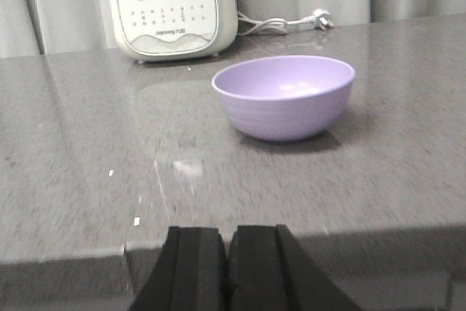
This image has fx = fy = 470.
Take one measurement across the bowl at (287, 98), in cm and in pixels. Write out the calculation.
Actual size ≈ 11.3 cm
Edge pixels: (219, 98), (347, 98)
Size in pixels = 347 - 219 = 128 px
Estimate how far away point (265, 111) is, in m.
0.40
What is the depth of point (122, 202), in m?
0.38
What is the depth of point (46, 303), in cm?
34.2
